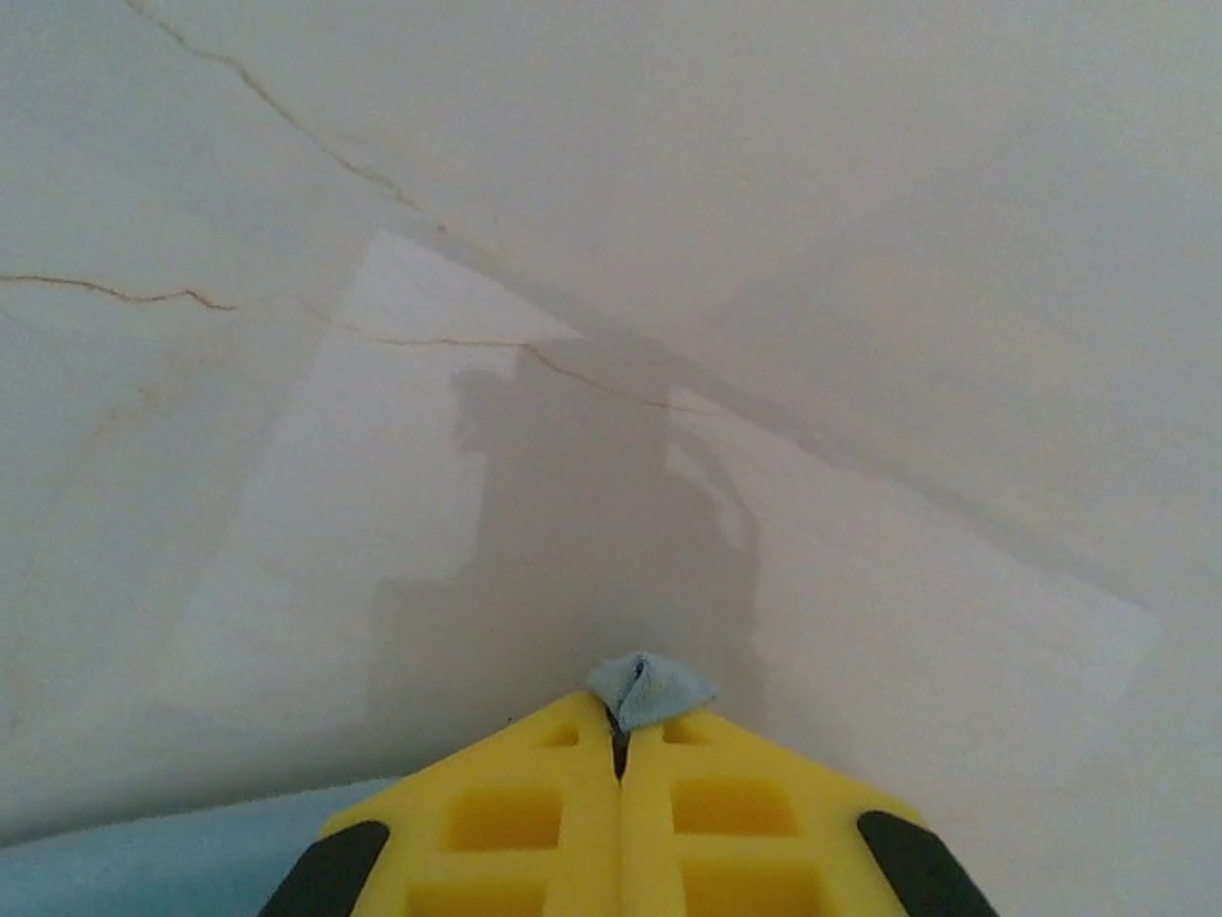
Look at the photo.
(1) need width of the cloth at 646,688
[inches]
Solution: Best guess: 0.5 inches.
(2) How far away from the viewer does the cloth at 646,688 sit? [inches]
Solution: I'd estimate 3.4 inches.
